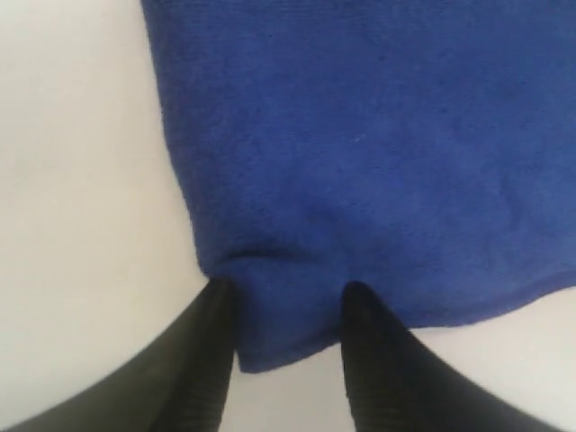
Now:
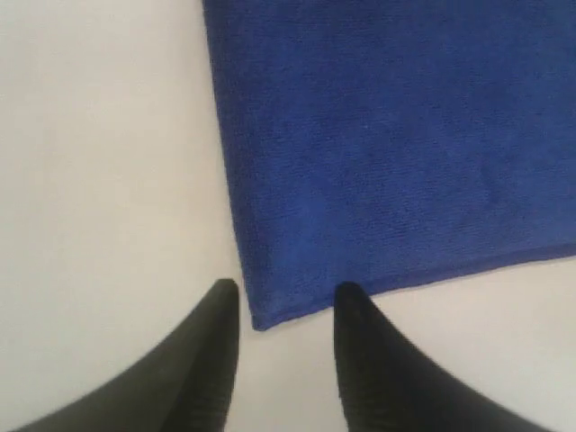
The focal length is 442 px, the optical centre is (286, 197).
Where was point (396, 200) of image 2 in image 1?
[399, 227]
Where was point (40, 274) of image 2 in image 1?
out of view
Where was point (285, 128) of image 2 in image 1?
[256, 147]
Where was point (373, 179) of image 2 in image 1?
[369, 203]
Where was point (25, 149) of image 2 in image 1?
out of view
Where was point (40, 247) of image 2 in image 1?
out of view
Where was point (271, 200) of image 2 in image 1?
[242, 239]
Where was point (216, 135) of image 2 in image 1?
[167, 161]
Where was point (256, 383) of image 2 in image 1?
out of view
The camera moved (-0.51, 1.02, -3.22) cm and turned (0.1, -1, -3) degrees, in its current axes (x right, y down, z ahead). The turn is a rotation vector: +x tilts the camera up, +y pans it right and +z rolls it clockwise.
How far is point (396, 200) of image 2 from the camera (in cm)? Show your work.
Same point in image 1: (399, 227)
Lens distortion: small
Without the rotation = (399, 227) rotated by (-0.1, 1, 3) degrees = (406, 234)
Disparity in y = 234 − 200 = 34 px
Pixels from centre = 234 − 197 = 37 px
Depth = (focal length × move down − pixels from centre × move ahead) ÷ disparity = (442 × 1.02 − 37 × (-3.22)) ÷ 34 = (450.84 − (-119.14)) ÷ 34 = 569.98 ÷ 34 = 16.8 cm
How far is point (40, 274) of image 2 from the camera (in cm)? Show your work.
Same point in image 1: out of view, so can't triangulate
Depth ≈ 13.7 cm
